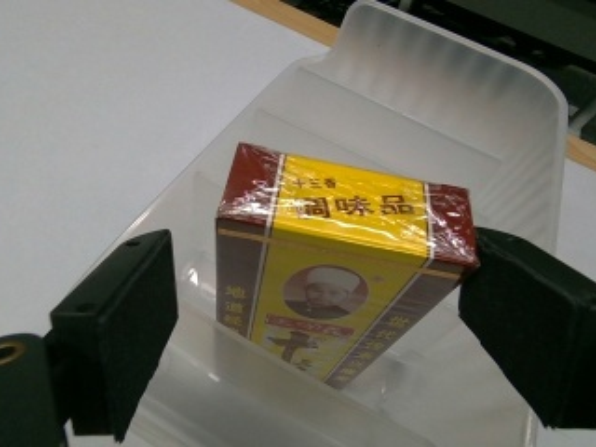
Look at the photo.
Operator: What's the range from the camera to the surface at (574, 280)? Use a full sentence.
Robot: The depth of the surface at (574, 280) is 0.072m.
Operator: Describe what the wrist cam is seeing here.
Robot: A shiny, plastic-wrapped box with Chinese lettering and a portrait on its front stands in a translucent plastic bin, with black gripper fingers on either side of it. The bin is on a white surface with a wood-colored edge, and the area beyond that is dark.
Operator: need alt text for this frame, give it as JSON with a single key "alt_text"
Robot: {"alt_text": "Black gripper fingers on either side of a yellow and dark red box with Chinese text, standing in a translucent plastic bin."}
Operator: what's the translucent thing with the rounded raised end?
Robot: A plastic bin or tray
